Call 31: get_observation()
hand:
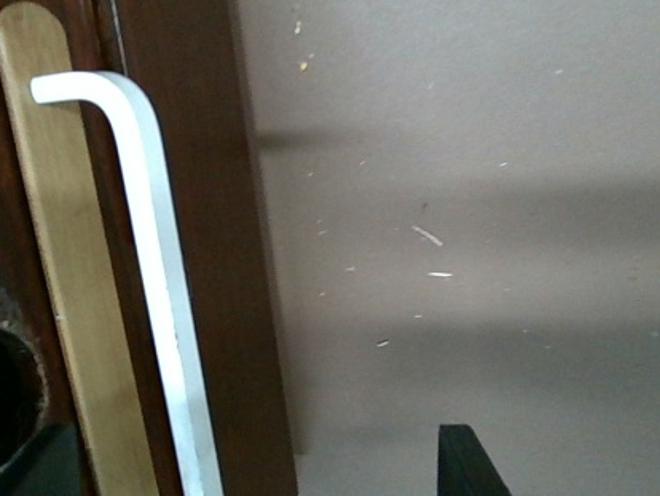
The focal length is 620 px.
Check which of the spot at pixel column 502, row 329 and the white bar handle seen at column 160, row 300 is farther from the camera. spot at pixel column 502, row 329
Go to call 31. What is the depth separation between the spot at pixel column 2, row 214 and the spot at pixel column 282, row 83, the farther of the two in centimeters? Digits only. 15.2
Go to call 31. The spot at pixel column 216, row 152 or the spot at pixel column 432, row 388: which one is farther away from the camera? spot at pixel column 432, row 388
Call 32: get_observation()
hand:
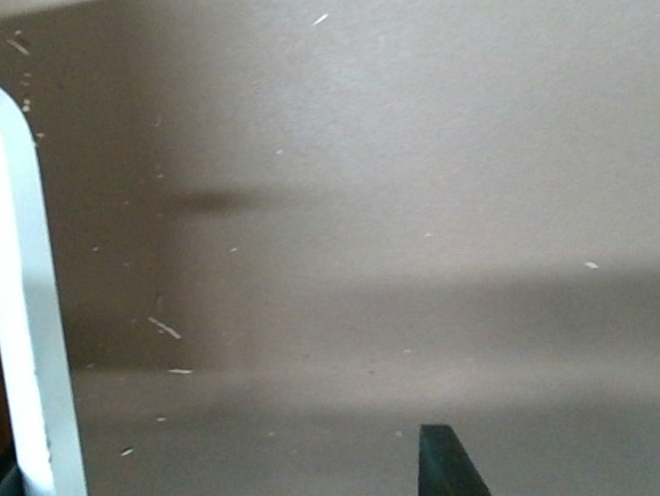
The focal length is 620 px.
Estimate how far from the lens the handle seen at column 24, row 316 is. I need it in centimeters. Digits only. 11.4
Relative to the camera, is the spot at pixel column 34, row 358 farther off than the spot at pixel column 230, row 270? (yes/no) No.
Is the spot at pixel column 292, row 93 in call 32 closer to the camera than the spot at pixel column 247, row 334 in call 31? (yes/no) Yes.
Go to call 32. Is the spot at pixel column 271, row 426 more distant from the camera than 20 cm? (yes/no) Yes.
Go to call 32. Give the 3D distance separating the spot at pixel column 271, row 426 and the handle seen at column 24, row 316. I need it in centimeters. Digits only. 17.9
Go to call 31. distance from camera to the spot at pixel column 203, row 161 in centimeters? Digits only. 26.1
